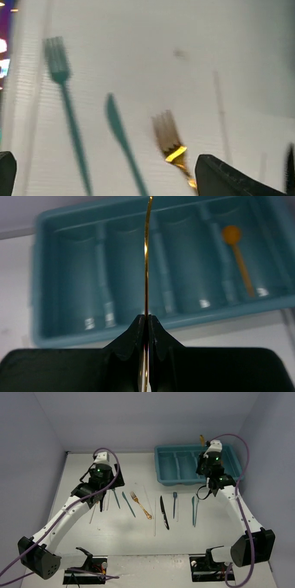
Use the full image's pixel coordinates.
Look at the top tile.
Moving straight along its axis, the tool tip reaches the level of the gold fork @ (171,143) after 144 millimetres.
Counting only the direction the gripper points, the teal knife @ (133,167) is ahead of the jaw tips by 118 millimetres.
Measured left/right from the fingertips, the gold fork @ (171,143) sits 67 millimetres to the right.
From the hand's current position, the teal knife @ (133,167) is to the right.
